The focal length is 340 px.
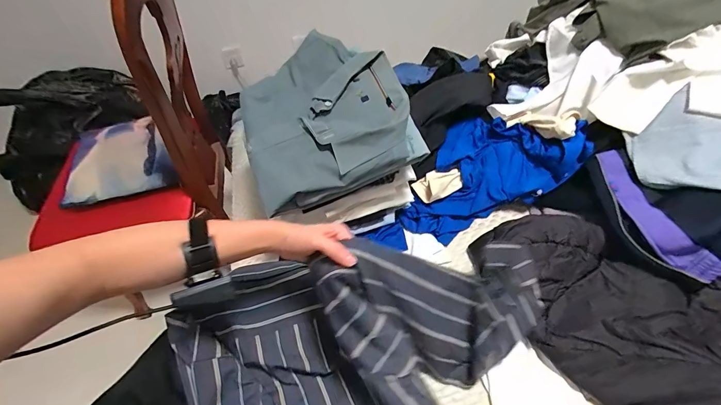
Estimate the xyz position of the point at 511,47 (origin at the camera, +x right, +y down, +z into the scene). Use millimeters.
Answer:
(393, -402, 879)

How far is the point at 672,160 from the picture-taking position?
533mm

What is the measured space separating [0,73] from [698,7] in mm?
1770

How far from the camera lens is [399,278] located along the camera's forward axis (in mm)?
466

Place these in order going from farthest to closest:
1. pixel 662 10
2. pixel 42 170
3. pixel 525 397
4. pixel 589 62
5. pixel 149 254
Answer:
pixel 42 170, pixel 589 62, pixel 662 10, pixel 525 397, pixel 149 254

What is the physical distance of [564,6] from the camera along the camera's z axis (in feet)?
2.557

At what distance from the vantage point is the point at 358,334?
1.434 feet

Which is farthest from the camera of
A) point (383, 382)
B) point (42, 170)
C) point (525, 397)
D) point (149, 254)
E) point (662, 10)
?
point (42, 170)

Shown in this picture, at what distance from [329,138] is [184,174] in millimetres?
554

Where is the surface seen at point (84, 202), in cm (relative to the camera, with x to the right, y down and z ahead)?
(-69.6, 0.1, 85.3)

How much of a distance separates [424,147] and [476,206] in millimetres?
219

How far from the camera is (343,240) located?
0.447 meters

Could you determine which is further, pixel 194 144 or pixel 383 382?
pixel 194 144

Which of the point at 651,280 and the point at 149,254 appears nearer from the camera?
the point at 149,254

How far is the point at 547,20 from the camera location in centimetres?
81.4

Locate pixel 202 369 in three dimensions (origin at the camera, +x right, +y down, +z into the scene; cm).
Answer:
(-22.2, 23.5, 47.6)

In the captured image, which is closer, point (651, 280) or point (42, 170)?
point (651, 280)

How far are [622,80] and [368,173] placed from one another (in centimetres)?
50.6

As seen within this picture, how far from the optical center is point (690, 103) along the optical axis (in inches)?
21.46

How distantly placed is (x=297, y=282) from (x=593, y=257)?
1.608ft

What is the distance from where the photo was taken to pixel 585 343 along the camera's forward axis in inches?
19.82

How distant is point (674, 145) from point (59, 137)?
169.1cm

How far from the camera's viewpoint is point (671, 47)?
0.582m
